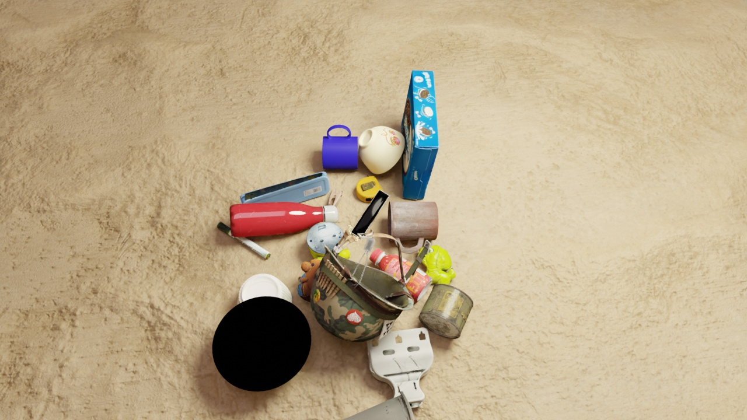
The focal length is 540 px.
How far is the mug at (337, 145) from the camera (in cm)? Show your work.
Endpoints: (339, 124), (339, 169)
Physical size ≈ 10.9 cm
Apparent size = 169 − 124 = 45 px
Distance = focal length × physical size / apparent size = 540 × 10.9 / 45 = 130.8 cm
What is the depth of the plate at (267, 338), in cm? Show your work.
Endpoints: (212, 343), (311, 343)
Physical size ≈ 18.4 cm
Apparent size = 311 − 212 = 99 px
Distance = focal length × physical size / apparent size = 540 × 18.4 / 99 = 100.4 cm
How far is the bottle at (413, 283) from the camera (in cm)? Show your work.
Endpoints: (375, 249), (425, 293)
Physical size ≈ 14.2 cm
Apparent size = √((425 − 375)² + (293 − 249)²) = 67 px
Distance = focal length × physical size / apparent size = 540 × 14.2 / 67 = 114.4 cm
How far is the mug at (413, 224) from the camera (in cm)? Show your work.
Endpoints: (410, 201), (410, 253)
Physical size ≈ 11.6 cm
Apparent size = 253 − 201 = 52 px
Distance = focal length × physical size / apparent size = 540 × 11.6 / 52 = 120.5 cm
